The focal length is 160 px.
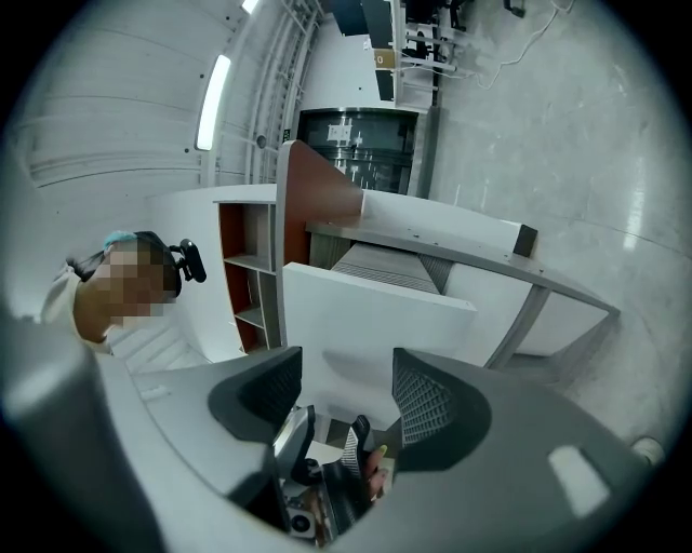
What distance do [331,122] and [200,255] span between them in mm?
3492

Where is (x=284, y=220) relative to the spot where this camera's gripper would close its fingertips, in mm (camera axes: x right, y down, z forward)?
(-51, -98, 41)

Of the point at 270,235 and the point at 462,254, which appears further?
the point at 270,235

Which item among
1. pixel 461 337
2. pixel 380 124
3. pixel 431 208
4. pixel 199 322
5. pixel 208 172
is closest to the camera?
pixel 461 337

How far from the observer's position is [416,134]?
2392 mm

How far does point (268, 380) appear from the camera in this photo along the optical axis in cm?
7.1

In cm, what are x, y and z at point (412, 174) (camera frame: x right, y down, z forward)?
(123.9, -175.4, 270.8)

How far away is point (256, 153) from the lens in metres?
2.17

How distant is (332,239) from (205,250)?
112.5 cm

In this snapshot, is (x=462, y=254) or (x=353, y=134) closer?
(x=462, y=254)

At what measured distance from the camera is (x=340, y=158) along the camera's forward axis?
2987 millimetres

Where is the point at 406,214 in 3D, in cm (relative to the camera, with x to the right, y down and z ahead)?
(20.8, -18.7, 53.8)

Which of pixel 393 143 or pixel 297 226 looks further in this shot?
pixel 393 143

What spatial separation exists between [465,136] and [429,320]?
193.2 cm

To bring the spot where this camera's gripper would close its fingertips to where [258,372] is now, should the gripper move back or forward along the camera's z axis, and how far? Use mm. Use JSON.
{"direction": "back", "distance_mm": 39}

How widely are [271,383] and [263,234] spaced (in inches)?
29.14

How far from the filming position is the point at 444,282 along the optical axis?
17.8 centimetres

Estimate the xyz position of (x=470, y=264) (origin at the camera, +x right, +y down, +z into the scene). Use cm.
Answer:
(13.9, -0.4, 15.7)

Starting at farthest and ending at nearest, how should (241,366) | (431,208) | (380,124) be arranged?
1. (380,124)
2. (431,208)
3. (241,366)

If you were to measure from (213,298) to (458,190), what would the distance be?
230.6 centimetres

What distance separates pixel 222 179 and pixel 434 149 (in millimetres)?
3348

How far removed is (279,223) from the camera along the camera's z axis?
14.9 centimetres

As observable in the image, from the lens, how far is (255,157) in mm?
2184

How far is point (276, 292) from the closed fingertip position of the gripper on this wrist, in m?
0.72

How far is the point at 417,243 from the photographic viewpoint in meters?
0.17

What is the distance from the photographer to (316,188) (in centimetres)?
19.5

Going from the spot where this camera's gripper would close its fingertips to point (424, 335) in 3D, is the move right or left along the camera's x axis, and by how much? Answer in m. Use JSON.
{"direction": "right", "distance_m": 0.061}
